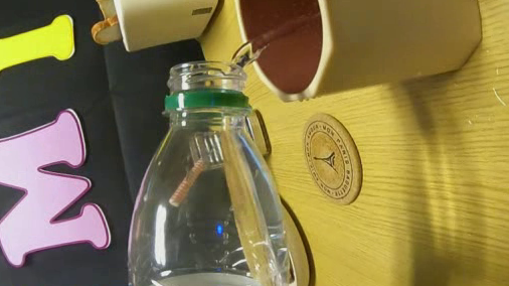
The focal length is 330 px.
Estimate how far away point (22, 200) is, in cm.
64.8
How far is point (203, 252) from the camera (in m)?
0.104
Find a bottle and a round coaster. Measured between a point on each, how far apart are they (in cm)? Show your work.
Bottle: pixel (211, 275), depth ≈ 10.3 cm
Round coaster: pixel (332, 159), depth ≈ 29.6 cm
Offset across the image ≈ 12.4 cm
Depth offset = 29.6 - 10.3 = 19.3 cm
Total distance = √(offset across the image² + depth offset²) = √(12.4² + 19.3²) = 22.9 cm
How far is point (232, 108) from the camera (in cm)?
11.1
